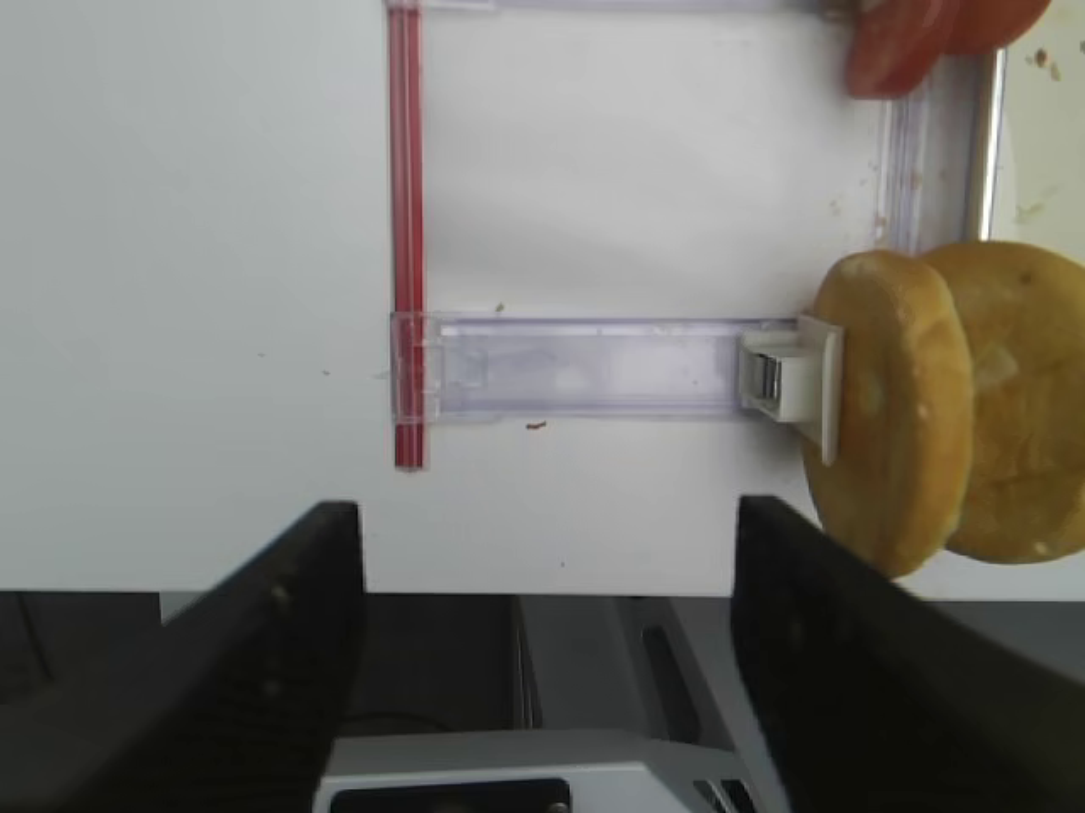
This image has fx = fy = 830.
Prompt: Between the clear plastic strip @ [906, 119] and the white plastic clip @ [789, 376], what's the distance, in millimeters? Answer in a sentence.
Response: Between the clear plastic strip @ [906, 119] and the white plastic clip @ [789, 376], the distance is 103mm.

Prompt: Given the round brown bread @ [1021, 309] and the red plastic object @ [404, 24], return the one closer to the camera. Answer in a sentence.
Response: The nearer to the camera, of the round brown bread @ [1021, 309] and the red plastic object @ [404, 24], is the round brown bread.

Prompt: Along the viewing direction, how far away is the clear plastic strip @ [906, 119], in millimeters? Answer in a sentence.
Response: The camera sees the clear plastic strip @ [906, 119] at a depth of 280mm.

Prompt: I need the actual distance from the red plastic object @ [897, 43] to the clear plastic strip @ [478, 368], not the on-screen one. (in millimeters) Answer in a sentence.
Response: Measured in 3D, the distance from the red plastic object @ [897, 43] to the clear plastic strip @ [478, 368] is 162mm.

